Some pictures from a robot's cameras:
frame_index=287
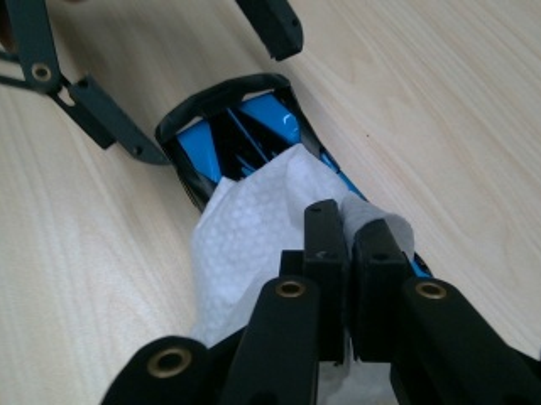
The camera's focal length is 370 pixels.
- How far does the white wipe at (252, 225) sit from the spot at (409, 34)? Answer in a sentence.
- The white wipe at (252, 225) lies at a distance from the spot at (409, 34) of about 0.208 m.
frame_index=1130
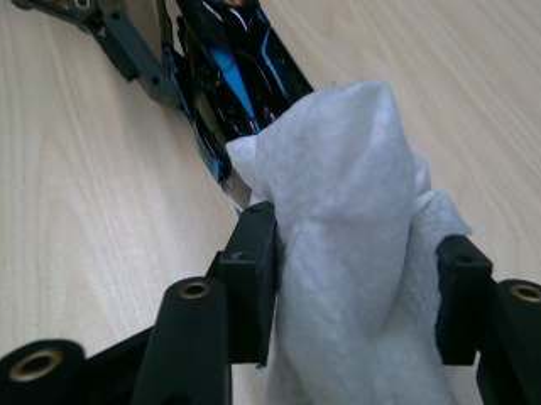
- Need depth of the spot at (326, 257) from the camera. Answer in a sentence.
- Along the camera's viewing axis, the spot at (326, 257) is 0.080 m out.
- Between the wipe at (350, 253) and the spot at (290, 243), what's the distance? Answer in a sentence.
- Measured in 3D, the distance from the wipe at (350, 253) to the spot at (290, 243) is 0.015 m.
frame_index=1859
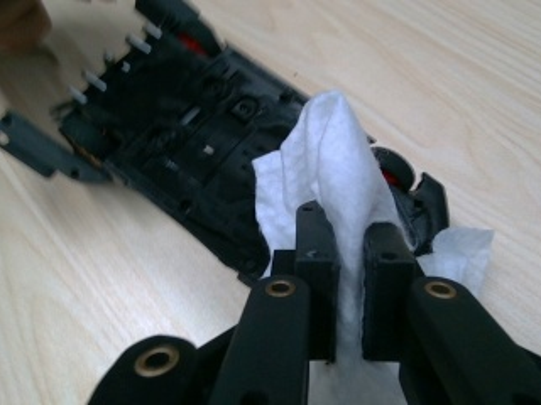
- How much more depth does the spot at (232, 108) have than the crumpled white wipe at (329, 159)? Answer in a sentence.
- Along the optical axis, the spot at (232, 108) lies beyond the crumpled white wipe at (329, 159) by 0.051 m.
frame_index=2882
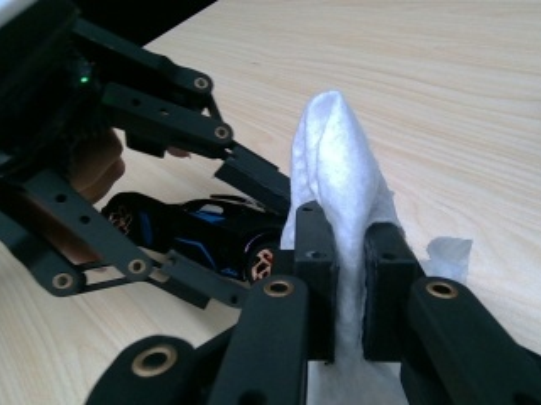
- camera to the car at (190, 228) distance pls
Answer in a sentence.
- The distance from the camera to the car at (190, 228) is 0.171 m.
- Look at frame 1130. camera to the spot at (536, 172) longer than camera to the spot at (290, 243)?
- yes
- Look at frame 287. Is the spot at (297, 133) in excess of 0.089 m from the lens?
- yes
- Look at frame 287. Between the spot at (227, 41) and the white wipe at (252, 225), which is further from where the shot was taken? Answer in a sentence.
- As for the white wipe at (252, 225) and the spot at (227, 41), the farther away is the spot at (227, 41).
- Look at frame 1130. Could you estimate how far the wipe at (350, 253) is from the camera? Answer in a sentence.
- In camera coordinates, the wipe at (350, 253) has a depth of 0.080 m.
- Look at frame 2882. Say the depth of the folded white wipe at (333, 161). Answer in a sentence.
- Relative to the camera, the folded white wipe at (333, 161) sits at a depth of 0.094 m.
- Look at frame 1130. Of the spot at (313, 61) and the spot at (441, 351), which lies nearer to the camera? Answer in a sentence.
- Looking at the spot at (313, 61) and the spot at (441, 351), the camera sits closer to the spot at (441, 351).
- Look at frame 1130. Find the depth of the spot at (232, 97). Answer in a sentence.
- The estimated depth of the spot at (232, 97) from the camera is 0.128 m.
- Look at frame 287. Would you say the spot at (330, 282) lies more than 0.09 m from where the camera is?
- no
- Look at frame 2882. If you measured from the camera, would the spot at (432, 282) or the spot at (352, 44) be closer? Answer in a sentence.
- Between the spot at (432, 282) and the spot at (352, 44), the one closer to the camera is the spot at (432, 282).
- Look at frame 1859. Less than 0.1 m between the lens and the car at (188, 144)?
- no
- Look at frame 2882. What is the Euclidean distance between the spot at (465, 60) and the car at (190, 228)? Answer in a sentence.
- The estimated distance from the car at (190, 228) to the spot at (465, 60) is 0.263 m.
